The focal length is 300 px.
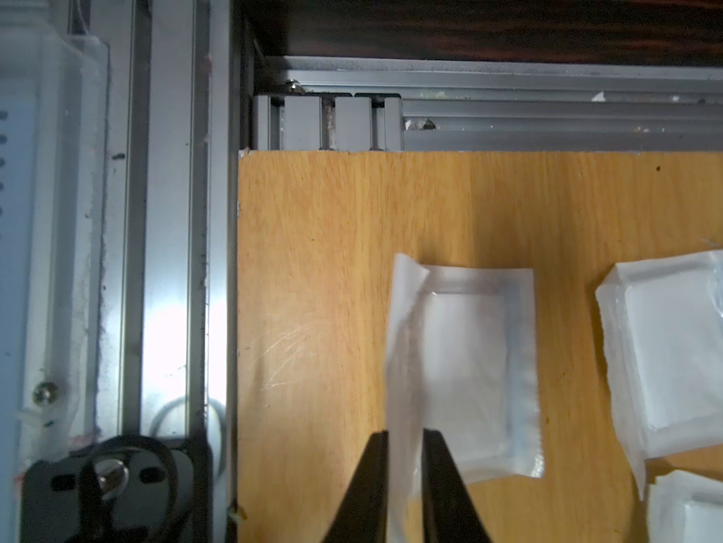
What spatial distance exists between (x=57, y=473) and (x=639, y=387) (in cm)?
26.8

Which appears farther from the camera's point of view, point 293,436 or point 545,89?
point 545,89

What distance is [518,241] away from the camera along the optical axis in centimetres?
16.0

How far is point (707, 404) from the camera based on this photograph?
0.143 m

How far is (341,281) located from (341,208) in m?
0.037

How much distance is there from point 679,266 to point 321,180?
20.7cm

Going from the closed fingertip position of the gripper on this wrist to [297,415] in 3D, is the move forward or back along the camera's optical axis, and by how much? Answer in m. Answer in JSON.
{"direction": "forward", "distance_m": 0.062}

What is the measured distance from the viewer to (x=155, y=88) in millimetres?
177

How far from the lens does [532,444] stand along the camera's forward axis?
147mm

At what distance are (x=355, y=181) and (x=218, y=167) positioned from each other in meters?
0.073

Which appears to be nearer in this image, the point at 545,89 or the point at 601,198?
the point at 601,198

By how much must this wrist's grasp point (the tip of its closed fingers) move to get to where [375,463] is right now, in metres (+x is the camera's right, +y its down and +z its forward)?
(-0.009, -0.009, -0.022)

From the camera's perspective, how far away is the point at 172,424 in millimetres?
157

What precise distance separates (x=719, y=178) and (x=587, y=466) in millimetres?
180

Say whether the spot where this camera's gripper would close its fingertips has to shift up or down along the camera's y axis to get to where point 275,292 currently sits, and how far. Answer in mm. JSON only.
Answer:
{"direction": "up", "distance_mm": 41}

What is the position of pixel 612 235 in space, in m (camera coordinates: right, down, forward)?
(0.144, -0.019, 0.158)

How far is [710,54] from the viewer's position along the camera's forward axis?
0.623 feet

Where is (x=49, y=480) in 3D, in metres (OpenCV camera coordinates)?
(-0.120, 0.076, 0.134)

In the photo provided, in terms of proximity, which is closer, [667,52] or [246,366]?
[246,366]

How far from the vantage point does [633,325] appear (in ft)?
0.486

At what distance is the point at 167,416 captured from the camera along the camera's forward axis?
15.8 centimetres

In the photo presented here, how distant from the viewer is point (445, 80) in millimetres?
204

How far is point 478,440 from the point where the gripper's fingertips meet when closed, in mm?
78

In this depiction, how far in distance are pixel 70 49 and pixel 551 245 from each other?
0.272 metres

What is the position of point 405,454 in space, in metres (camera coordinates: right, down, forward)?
(0.022, 0.083, 0.145)
